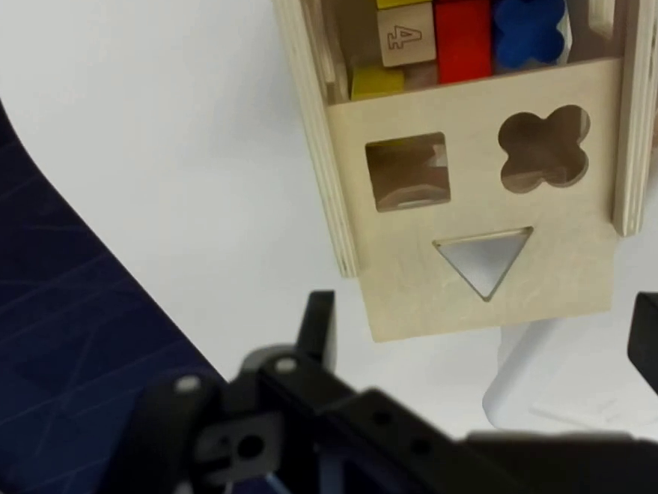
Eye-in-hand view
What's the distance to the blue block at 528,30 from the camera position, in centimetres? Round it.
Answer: 27cm
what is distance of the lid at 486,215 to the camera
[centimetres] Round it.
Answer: 25cm
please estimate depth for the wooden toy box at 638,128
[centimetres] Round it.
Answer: 22cm
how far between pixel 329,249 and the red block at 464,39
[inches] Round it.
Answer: 7in
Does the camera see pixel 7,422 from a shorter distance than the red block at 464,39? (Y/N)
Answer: N
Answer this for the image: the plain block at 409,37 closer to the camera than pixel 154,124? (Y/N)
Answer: Y
